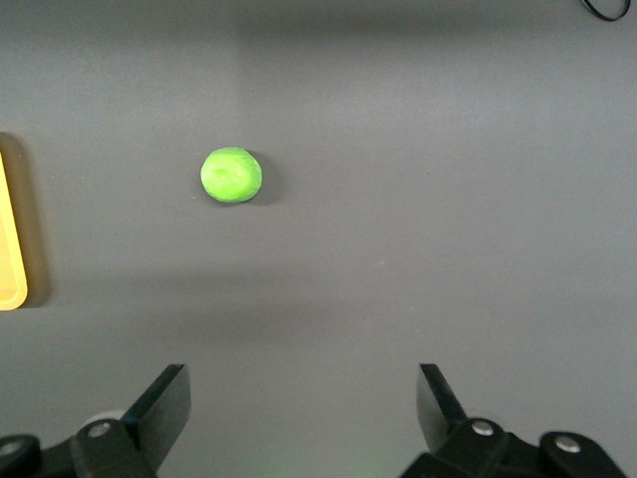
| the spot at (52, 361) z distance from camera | 63 cm |
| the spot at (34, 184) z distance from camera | 56 cm |
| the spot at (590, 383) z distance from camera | 62 cm |
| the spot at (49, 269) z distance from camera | 59 cm |
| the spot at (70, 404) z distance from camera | 64 cm |
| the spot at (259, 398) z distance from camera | 63 cm |
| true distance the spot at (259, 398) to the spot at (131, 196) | 37 cm |
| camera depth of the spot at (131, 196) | 56 cm |
